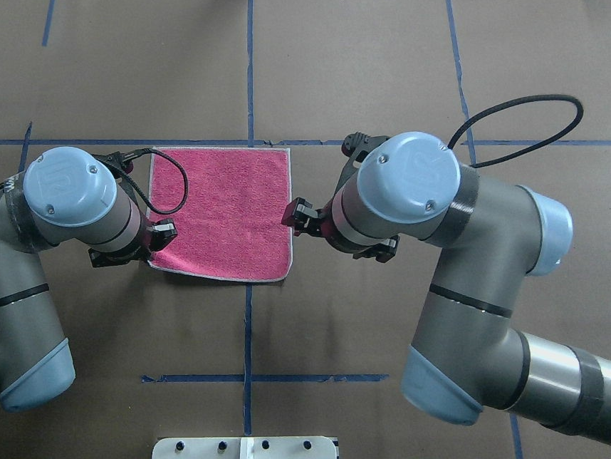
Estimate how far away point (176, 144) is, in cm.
89.4
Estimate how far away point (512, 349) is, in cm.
43.7
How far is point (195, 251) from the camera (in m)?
0.820
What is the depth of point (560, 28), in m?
0.988
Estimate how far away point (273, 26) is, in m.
0.986
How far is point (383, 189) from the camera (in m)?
0.415
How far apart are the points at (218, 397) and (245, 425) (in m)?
0.056
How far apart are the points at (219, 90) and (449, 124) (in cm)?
42.9
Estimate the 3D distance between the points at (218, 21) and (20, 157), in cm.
45.6
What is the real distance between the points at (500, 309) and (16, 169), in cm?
78.4
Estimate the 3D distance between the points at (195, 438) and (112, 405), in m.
0.134
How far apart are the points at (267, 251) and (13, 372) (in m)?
0.434
